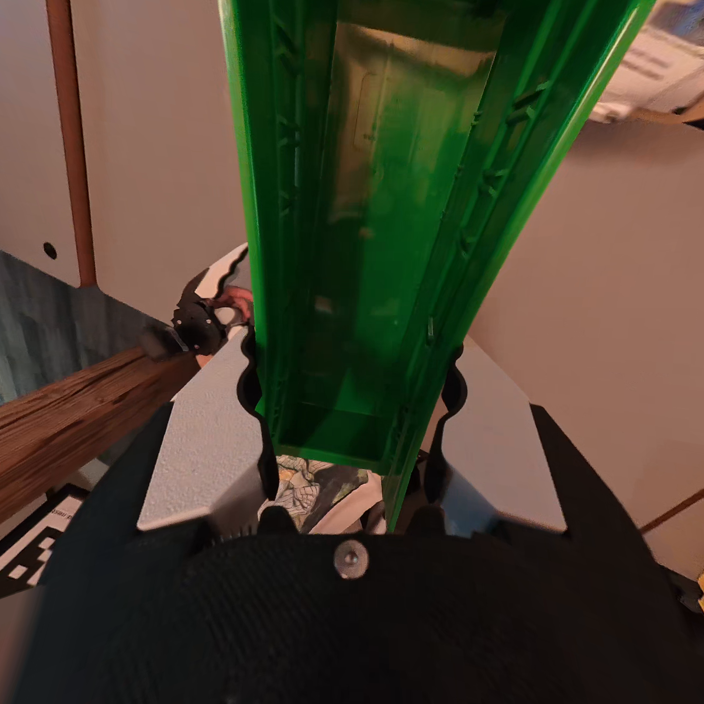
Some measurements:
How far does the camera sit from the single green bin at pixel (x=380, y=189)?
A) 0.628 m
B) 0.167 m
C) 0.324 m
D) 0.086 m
B

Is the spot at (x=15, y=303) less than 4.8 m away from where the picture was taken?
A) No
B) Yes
B

